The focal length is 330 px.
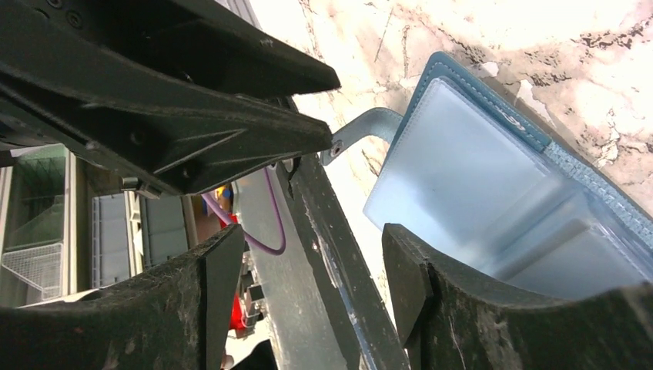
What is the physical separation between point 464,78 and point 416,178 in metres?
0.046

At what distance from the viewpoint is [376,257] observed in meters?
0.247

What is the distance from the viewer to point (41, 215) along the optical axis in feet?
6.485

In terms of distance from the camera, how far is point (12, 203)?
1.967m

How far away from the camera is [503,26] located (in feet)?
0.412

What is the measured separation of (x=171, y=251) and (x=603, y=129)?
2.073 meters

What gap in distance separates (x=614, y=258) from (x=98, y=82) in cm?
16.9

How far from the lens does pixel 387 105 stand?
0.202 metres

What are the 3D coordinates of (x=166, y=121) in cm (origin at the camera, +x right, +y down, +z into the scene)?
(-6.6, -2.7, 13.5)

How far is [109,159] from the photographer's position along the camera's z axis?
13.8 cm

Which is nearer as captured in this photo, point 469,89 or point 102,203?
point 469,89

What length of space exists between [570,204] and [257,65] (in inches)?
5.39

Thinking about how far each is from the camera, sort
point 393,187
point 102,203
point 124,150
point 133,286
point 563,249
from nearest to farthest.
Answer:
point 133,286 < point 563,249 < point 124,150 < point 393,187 < point 102,203

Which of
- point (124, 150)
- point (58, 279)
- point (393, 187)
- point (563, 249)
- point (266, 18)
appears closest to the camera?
point (563, 249)

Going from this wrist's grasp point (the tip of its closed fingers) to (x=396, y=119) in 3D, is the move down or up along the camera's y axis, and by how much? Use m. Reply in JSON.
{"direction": "up", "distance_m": 0.053}

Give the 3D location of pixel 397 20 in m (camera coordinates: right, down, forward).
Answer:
(0.037, -0.090, 0.179)

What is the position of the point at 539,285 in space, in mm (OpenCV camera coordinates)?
(75, 35, 118)

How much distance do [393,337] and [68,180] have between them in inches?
94.63

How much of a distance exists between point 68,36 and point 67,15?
25 mm

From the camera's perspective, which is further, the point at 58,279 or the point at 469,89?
the point at 58,279

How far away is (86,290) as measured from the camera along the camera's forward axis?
1774 millimetres

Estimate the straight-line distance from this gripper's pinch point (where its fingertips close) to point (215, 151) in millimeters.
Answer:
57

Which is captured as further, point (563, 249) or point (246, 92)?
point (246, 92)

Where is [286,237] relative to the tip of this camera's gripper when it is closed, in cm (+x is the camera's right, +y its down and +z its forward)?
(-5.3, 5.2, 31.6)

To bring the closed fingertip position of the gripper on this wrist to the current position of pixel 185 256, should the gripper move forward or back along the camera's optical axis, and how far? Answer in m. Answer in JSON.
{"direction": "back", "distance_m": 0.047}

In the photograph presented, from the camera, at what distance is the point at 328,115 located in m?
0.279

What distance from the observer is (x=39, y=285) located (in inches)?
69.58
